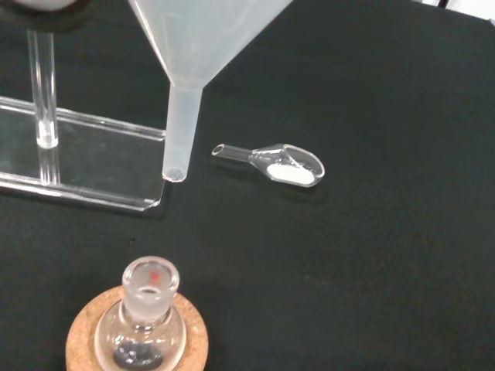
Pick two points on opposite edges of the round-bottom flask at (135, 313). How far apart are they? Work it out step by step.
Real span ≈ 4.0 cm
Edges: (105, 313), (179, 313)
Span in the image = 179 - 105 = 74 px
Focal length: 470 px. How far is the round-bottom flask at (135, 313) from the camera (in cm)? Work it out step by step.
Distance from the camera = focal length · real span / span in the image = 470 · 4.0 / 74 = 25.4 cm
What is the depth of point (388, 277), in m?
0.392
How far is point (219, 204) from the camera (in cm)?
40.2
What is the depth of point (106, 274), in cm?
32.8
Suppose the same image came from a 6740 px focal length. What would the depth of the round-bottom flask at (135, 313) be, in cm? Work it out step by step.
Distance from the camera = focal length · real span / span in the image = 6740 · 4.0 / 74 = 364.3 cm
